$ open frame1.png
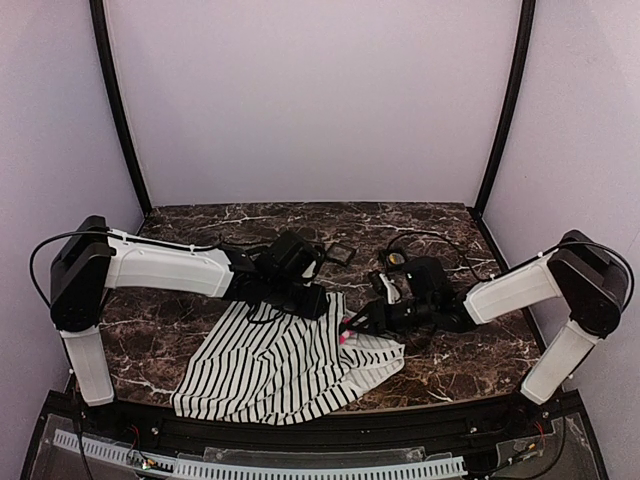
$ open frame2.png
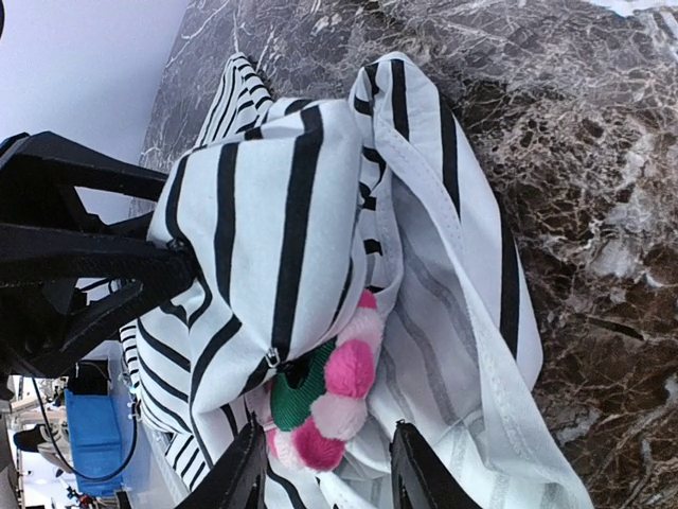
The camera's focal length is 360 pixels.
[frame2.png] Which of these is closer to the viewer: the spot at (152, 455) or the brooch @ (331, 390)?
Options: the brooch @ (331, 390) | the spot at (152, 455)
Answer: the brooch @ (331, 390)
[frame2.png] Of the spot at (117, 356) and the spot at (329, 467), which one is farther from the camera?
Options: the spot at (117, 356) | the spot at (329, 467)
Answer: the spot at (117, 356)
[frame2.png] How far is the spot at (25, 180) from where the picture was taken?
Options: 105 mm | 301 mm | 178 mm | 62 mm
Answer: 105 mm
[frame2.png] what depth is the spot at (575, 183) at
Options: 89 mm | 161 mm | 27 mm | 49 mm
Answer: 89 mm
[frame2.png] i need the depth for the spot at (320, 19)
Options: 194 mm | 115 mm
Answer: 194 mm
